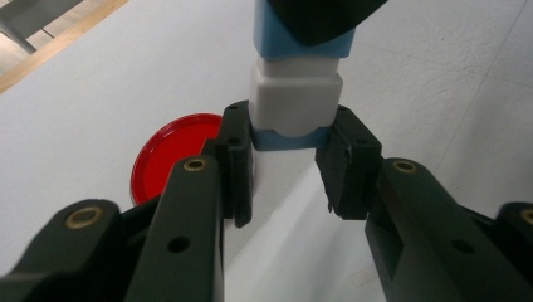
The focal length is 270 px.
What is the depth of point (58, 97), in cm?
26.3
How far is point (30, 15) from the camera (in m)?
1.227
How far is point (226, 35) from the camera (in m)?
0.256
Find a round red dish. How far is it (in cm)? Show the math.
Pixel: (176, 141)
Edge pixels: (131, 190), (206, 113)
Size in pixels = √((206 − 131)² + (190 − 113)²) = 107 px
Real size ≈ 6.7 cm
Distance from the camera = focal length × real size / size in pixels = 270 × 6.7 / 107 = 16.9 cm
